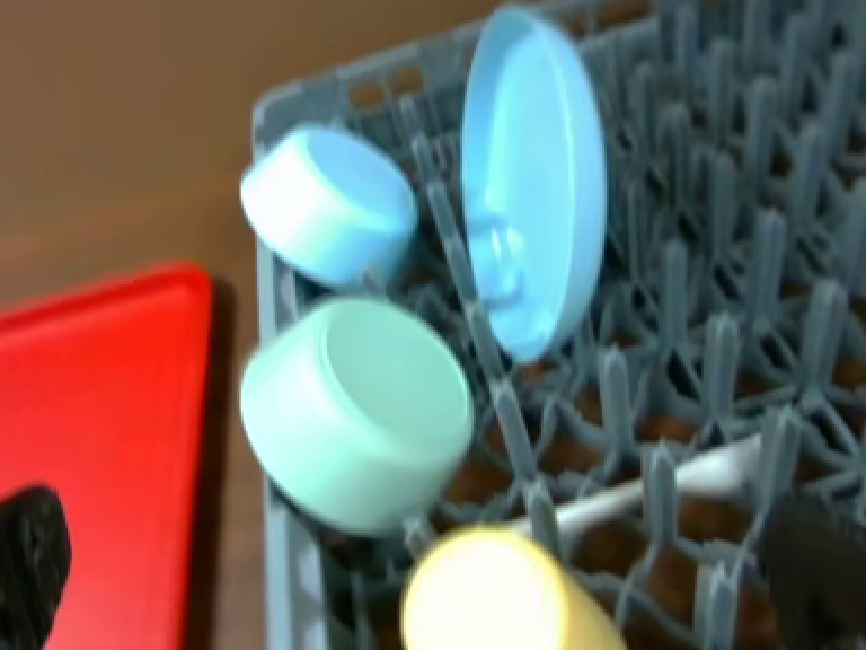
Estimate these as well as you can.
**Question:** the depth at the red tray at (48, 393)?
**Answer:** 54 centimetres.

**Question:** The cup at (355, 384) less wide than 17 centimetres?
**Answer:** Yes.

